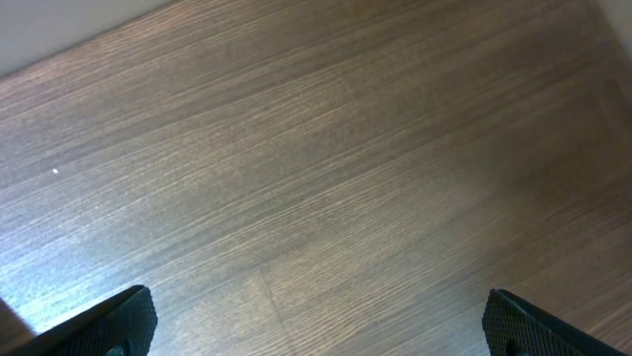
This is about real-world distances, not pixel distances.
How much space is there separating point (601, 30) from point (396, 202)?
330mm

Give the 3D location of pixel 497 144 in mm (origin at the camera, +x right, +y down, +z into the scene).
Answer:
(201, -37, 373)

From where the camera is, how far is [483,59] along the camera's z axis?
0.384 m

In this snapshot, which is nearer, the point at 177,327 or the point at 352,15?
the point at 177,327

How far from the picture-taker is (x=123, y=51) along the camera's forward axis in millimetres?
354

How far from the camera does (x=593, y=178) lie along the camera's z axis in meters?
0.378

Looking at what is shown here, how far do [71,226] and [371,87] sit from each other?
1.092 feet

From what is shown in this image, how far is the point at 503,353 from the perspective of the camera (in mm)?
85

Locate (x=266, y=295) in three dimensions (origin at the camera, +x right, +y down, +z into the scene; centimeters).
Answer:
(-4.9, 11.6, 33.7)

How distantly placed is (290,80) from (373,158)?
0.397ft

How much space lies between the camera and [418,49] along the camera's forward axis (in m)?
0.379

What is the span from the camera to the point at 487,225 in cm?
36.2

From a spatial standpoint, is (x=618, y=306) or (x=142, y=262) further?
(x=618, y=306)

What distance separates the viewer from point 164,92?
0.352 metres

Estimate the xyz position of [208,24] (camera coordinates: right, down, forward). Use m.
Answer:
(-0.115, -0.164, 0.364)

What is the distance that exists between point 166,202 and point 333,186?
0.552 feet

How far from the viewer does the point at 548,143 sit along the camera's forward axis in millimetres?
379

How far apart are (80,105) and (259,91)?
18.1 cm

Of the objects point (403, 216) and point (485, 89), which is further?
point (485, 89)

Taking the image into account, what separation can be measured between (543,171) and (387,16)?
24.6 centimetres

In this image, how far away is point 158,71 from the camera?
35.4 centimetres
